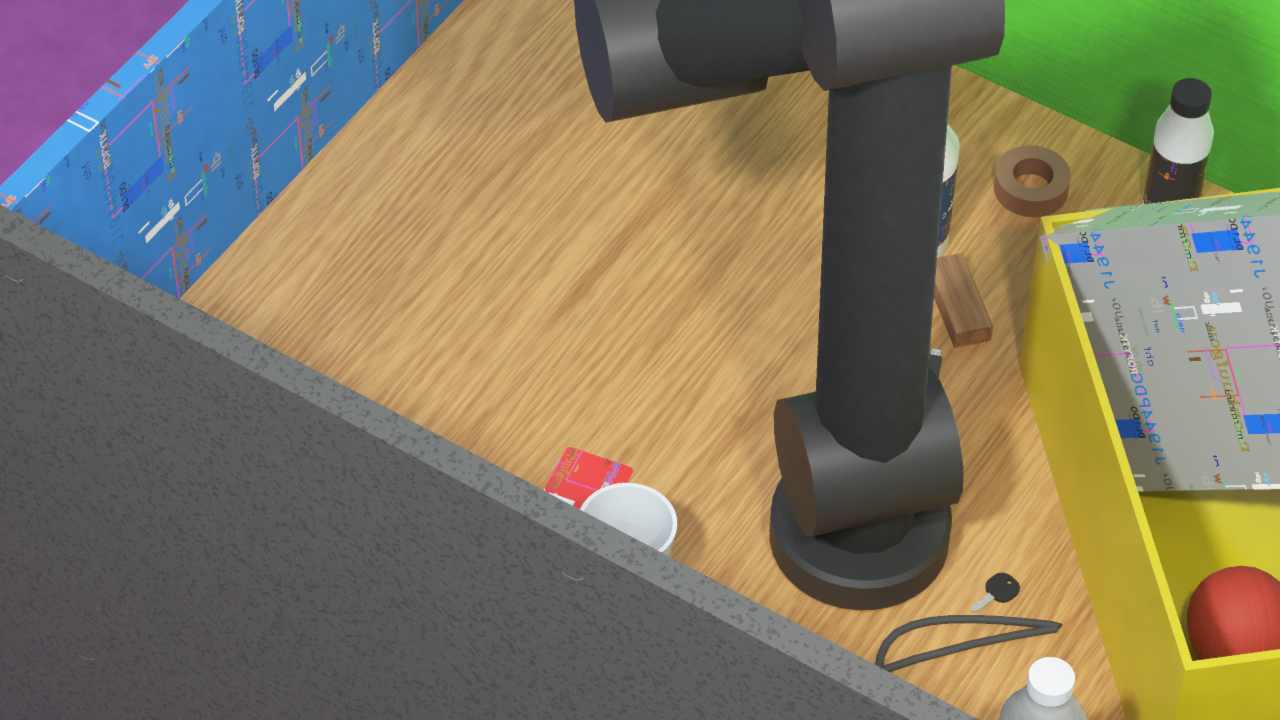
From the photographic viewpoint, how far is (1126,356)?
8.495 ft

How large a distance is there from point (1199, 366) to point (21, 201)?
831mm

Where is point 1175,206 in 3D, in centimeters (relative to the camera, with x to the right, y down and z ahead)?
(38.0, -10.9, 256.3)

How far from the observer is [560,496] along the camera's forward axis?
8.727ft

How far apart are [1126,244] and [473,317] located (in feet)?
1.711

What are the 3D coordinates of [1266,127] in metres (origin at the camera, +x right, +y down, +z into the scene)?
(0.520, -0.193, 2.999)

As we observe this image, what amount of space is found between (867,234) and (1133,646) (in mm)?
372

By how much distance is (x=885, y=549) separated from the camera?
259.0 cm

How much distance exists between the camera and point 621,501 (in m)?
2.579

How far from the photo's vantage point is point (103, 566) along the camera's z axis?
232.4 centimetres

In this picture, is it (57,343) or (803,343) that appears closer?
(57,343)

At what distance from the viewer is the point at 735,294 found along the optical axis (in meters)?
2.786

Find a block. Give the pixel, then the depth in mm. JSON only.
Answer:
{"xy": [960, 302], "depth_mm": 2760}

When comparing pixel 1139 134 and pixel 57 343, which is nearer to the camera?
pixel 57 343

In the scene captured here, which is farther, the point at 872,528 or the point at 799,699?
the point at 872,528

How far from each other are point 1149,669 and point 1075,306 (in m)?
0.271

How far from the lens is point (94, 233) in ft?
8.581

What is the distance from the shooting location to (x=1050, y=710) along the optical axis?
2.359 m
